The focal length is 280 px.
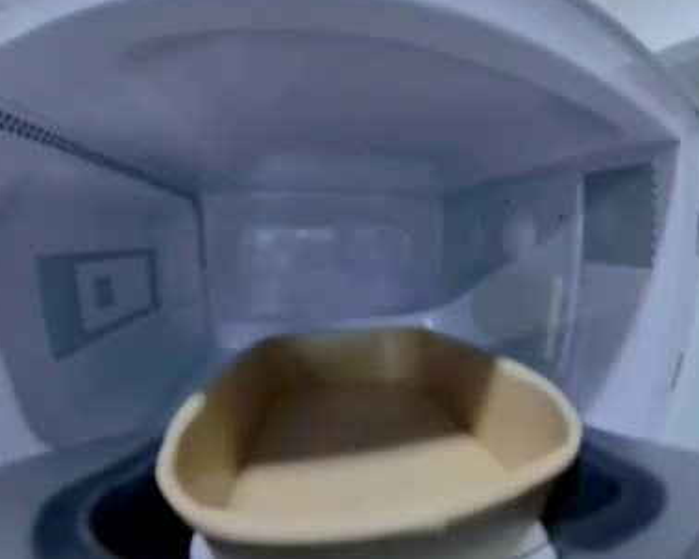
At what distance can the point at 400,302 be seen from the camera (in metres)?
0.34

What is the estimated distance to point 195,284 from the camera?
26.9cm

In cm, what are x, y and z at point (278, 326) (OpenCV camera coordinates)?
(-8.1, 5.3, 31.2)

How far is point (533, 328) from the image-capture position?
7.15 inches

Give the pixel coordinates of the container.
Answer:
(372, 452)

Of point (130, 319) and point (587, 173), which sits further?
point (130, 319)

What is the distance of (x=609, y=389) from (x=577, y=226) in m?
0.10

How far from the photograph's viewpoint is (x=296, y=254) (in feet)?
1.00

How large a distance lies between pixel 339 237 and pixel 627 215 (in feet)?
0.85

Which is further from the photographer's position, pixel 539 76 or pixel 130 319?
pixel 130 319

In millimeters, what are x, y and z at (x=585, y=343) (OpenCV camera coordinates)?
(144, 38, 135)

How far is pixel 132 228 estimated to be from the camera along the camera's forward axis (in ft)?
0.58

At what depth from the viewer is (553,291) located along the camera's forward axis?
163 mm

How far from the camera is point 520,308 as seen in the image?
0.645 feet

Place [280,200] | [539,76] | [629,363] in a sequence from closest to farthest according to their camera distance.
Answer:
[539,76] < [629,363] < [280,200]

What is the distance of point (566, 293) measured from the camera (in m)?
0.15

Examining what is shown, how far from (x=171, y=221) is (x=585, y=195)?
31.7 cm
